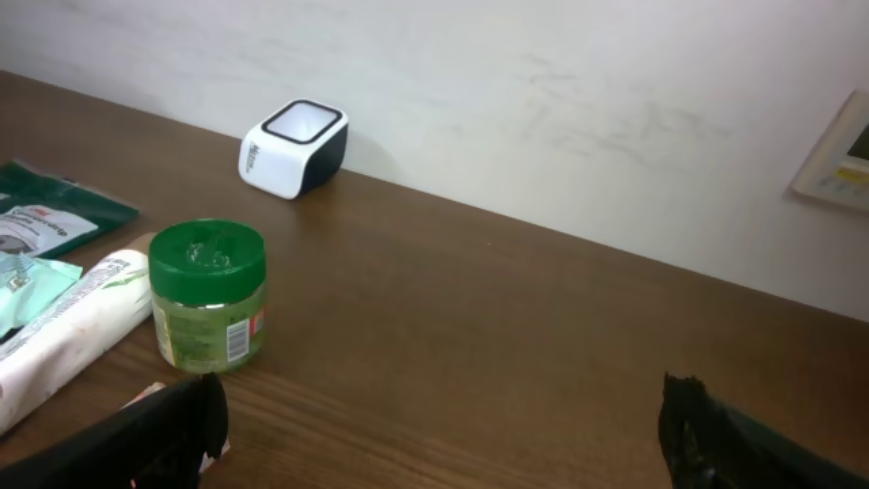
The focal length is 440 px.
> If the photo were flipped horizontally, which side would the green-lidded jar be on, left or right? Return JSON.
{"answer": "right"}
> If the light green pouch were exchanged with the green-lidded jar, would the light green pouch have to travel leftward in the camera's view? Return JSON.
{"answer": "no"}
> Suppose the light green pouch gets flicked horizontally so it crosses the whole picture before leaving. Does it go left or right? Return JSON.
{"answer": "right"}
